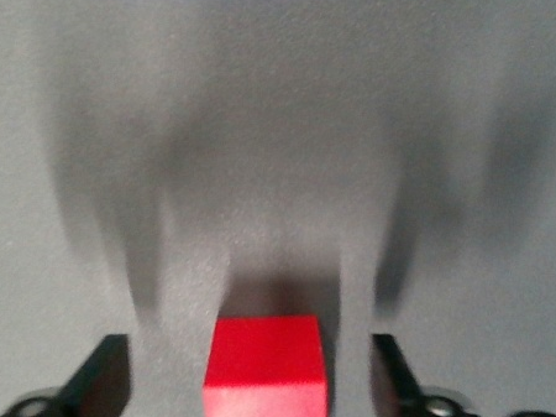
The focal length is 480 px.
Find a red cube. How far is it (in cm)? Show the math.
Position in the image: (263, 390)
Endpoints: (203, 400), (325, 397)
Span in pixels = √((325 − 203)² + (400 − 397)²) = 122 px
Physical span ≈ 3.3 cm
Distance = focal length × physical span ÷ span in pixels = 480 × 3.3 ÷ 122 = 13.0 cm
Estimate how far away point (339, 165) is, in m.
0.137
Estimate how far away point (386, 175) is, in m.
0.139
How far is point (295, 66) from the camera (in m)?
0.127
